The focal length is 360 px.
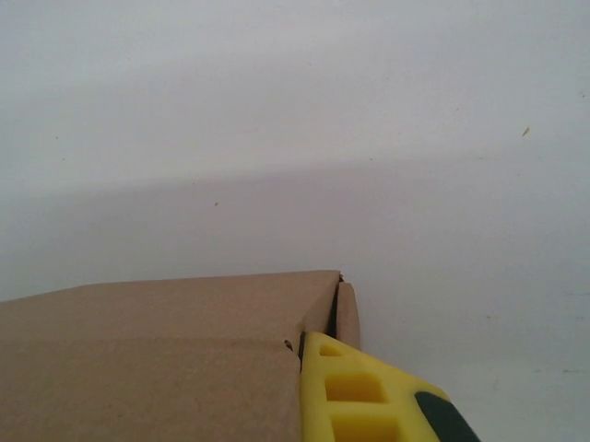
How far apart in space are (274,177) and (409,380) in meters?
0.164

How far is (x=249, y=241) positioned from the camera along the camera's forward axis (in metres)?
0.207

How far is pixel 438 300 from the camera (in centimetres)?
17.1

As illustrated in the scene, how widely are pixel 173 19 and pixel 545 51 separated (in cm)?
27.2

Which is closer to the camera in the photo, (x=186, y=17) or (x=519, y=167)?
(x=519, y=167)

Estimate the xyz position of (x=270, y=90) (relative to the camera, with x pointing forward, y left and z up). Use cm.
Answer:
(24.4, 1.8, 8.8)

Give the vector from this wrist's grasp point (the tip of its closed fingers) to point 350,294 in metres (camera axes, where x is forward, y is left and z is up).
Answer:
(0.082, -0.025, 0.000)

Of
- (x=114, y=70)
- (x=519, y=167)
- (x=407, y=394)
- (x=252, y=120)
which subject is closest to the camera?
(x=407, y=394)

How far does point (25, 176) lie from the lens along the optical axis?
0.891 feet

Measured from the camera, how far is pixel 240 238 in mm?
209

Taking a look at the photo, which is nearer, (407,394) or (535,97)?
(407,394)

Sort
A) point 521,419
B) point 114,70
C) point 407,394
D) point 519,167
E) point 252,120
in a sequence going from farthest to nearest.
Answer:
1. point 114,70
2. point 252,120
3. point 519,167
4. point 521,419
5. point 407,394

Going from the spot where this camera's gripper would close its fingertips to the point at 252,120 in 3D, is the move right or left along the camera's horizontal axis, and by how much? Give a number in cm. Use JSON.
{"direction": "left", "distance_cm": 3.1}

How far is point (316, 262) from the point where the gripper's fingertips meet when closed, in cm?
10.0

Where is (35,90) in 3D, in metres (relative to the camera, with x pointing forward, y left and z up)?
(0.308, 0.226, 0.112)

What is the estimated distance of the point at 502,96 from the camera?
0.202 metres

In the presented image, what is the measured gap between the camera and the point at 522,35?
213mm

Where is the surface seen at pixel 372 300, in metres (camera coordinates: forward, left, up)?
(0.179, -0.038, -0.040)

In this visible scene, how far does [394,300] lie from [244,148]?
0.426 feet

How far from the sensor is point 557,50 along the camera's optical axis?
0.204 metres

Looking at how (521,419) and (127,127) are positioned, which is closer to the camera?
(521,419)

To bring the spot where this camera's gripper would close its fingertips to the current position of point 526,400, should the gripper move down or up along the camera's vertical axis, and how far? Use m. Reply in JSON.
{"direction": "down", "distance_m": 0.040}

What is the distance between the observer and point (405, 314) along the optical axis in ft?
0.566

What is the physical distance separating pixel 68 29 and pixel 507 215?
0.392m

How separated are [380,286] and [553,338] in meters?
0.076

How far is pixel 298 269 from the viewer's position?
19.4 centimetres

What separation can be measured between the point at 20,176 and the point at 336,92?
0.246 meters
